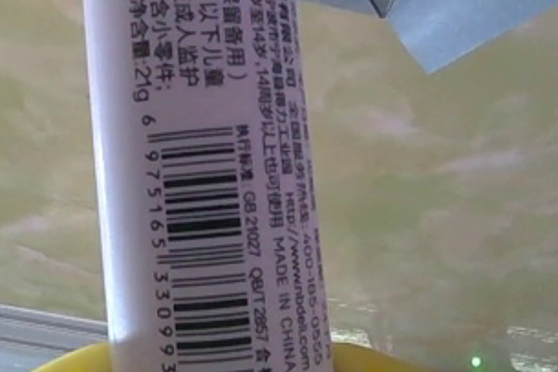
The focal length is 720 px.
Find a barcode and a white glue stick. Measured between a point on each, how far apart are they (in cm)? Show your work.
Barcode: pixel (203, 257), depth ≈ 7.3 cm
White glue stick: pixel (200, 110), depth ≈ 7.3 cm
Gap in the image plane ≈ 1.5 cm
Depth gap = 7.3 − 7.3 = 0.0 cm
Straight-line distance = √(gap in the image plane² + depth gap²) = √(1.5² + 0.0²) = 1.5 cm
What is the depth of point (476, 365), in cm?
31.8
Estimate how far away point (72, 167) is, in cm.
21.8
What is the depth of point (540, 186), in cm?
20.6
